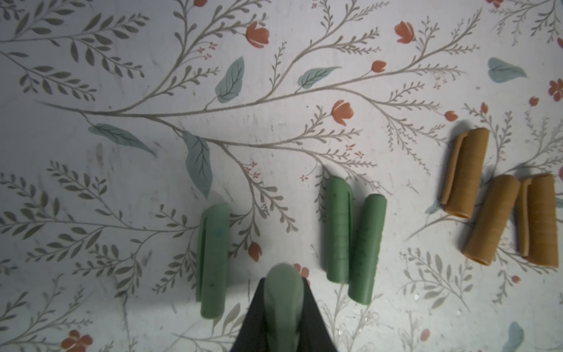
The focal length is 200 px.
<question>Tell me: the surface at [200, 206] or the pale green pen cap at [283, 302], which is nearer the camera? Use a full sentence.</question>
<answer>For the surface at [200, 206] versus the pale green pen cap at [283, 302], closer to the camera is the pale green pen cap at [283, 302].</answer>
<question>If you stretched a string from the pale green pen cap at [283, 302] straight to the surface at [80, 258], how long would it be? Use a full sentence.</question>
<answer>The vector from the pale green pen cap at [283, 302] to the surface at [80, 258] has a length of 12.1 cm.</answer>
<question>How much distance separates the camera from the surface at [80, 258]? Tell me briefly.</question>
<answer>The surface at [80, 258] sits 11.2 cm from the camera.</answer>
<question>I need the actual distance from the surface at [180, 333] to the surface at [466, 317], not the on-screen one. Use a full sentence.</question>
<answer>As the crow flies, the surface at [180, 333] to the surface at [466, 317] is 18.1 cm.</answer>
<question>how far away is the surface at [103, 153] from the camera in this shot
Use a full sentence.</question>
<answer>The surface at [103, 153] appears at a camera distance of 11.7 cm.</answer>
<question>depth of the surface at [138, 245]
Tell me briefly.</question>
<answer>The scene depth at the surface at [138, 245] is 11.5 cm.</answer>
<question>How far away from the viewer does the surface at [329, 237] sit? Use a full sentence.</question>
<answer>The distance between the lens and the surface at [329, 237] is 11.8 cm.</answer>
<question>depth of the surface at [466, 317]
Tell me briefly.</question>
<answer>The surface at [466, 317] sits 12.9 cm from the camera.</answer>
